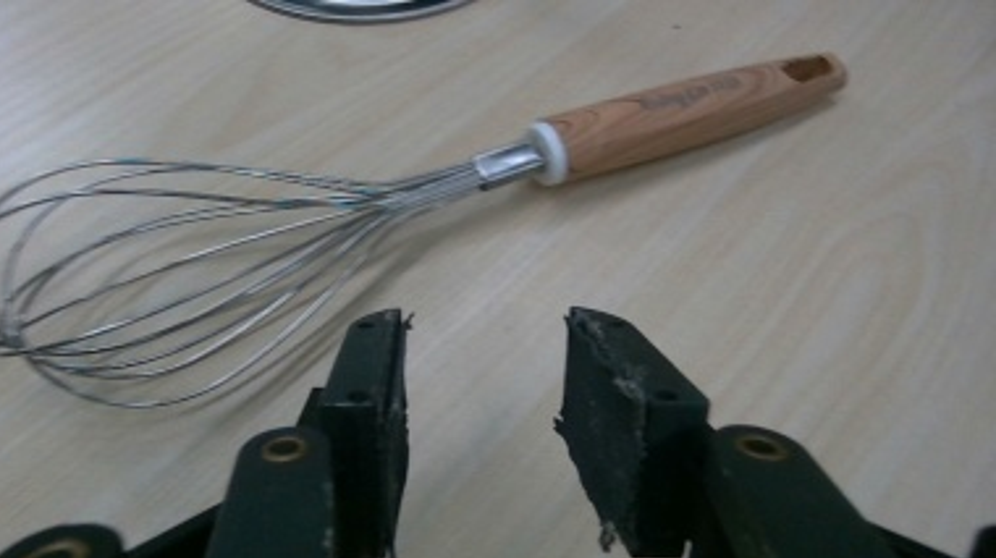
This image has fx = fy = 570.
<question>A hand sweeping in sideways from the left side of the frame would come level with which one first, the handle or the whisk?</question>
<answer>the whisk</answer>
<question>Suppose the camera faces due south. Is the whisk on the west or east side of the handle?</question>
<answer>east</answer>
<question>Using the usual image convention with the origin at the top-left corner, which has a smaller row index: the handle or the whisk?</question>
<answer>the handle</answer>
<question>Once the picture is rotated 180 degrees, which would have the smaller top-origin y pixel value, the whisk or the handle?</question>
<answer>the whisk</answer>
